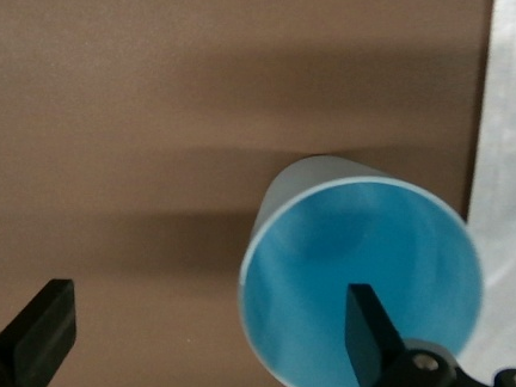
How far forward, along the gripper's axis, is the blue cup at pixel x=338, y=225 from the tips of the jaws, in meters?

~0.059 meters.

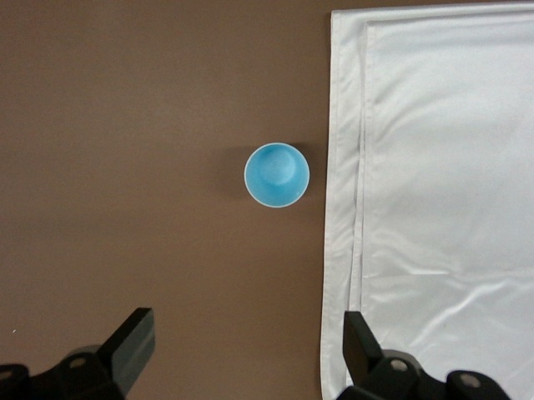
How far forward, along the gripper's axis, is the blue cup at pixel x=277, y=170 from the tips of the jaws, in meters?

~0.301 meters.

